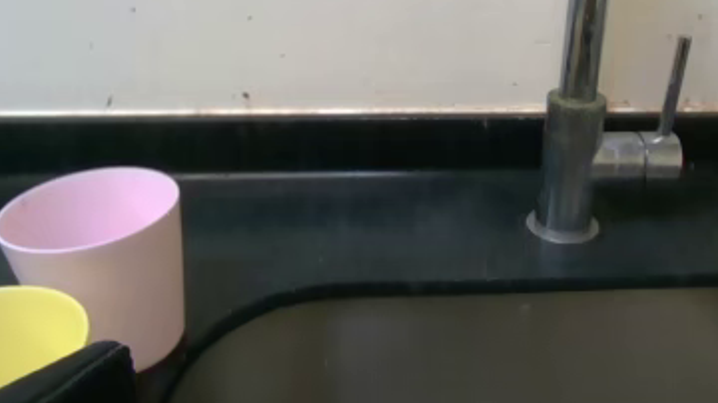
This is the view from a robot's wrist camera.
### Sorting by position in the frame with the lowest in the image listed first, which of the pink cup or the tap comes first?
the pink cup

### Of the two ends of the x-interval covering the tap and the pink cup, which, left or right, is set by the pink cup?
left

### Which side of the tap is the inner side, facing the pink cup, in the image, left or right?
left

